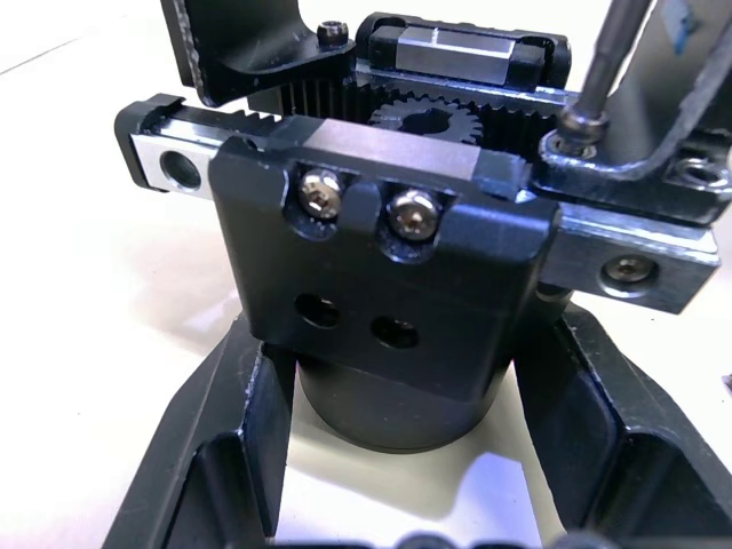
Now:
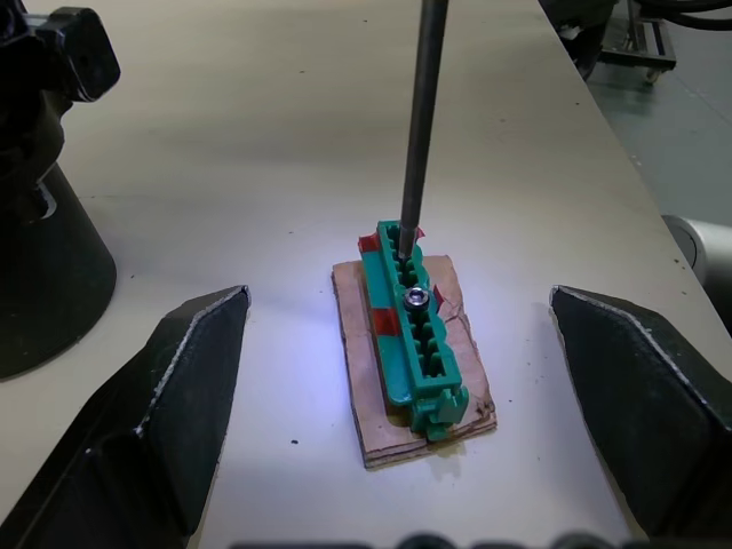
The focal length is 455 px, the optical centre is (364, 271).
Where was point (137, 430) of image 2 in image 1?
on the gripper
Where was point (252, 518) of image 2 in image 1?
out of view
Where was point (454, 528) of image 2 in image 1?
out of view
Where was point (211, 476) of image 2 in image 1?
on the gripper
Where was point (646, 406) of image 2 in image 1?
on the gripper
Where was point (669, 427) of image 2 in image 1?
on the gripper
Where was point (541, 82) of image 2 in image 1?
out of view
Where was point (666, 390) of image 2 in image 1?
on the gripper
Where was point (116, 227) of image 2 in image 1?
hidden
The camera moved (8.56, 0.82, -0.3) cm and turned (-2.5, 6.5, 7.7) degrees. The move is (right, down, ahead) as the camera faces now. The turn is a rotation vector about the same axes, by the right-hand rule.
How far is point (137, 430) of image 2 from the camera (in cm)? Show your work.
Match in image 1: it moves with the camera, so can't triangulate
Estimated depth ~ 5.8 cm
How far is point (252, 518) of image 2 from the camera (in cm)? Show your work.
Match in image 1: out of view, so can't triangulate
Estimated depth ~ 7.8 cm
